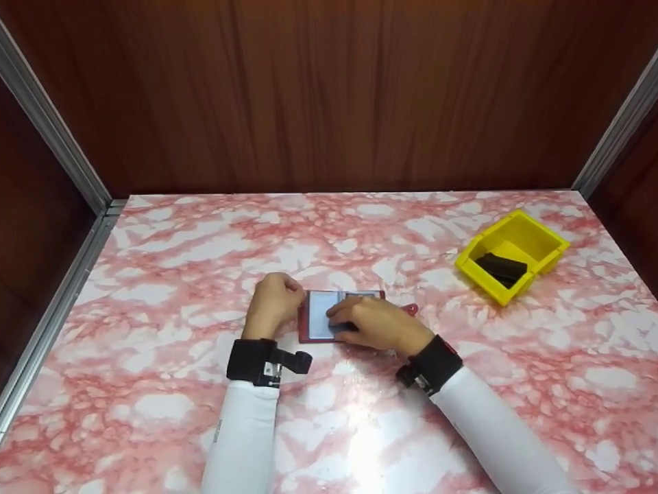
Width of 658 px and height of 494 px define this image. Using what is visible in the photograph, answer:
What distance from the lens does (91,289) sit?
70.2cm

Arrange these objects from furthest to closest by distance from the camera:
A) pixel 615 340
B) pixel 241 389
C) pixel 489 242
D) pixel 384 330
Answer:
pixel 489 242
pixel 615 340
pixel 384 330
pixel 241 389

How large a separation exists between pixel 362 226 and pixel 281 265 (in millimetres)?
202

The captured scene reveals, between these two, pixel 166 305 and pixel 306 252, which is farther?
pixel 306 252

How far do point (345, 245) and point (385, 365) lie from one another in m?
0.268

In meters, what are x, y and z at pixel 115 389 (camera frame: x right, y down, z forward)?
(-0.326, 0.218, 0.577)

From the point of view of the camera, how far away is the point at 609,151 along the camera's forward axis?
31.75 inches

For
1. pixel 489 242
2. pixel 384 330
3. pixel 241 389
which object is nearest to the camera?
pixel 241 389

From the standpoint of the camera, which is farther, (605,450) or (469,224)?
(469,224)

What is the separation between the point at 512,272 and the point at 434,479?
42.9 cm

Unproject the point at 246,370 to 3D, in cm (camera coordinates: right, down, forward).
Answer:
(-10.5, 15.9, 47.2)

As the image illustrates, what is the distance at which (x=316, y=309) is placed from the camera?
65.2cm

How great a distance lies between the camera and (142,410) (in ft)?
1.819

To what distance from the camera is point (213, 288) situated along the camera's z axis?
700 millimetres

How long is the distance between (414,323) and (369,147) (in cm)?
45.1

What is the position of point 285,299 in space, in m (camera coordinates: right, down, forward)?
(-0.065, 0.079, 0.548)

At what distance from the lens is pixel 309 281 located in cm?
69.9

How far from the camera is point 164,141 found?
0.805m

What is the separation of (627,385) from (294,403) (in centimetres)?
54.0

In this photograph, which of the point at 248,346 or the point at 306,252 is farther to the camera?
the point at 306,252

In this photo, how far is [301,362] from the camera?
1.690 feet

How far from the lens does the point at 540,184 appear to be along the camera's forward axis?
911 mm

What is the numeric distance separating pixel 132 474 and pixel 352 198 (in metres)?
0.642
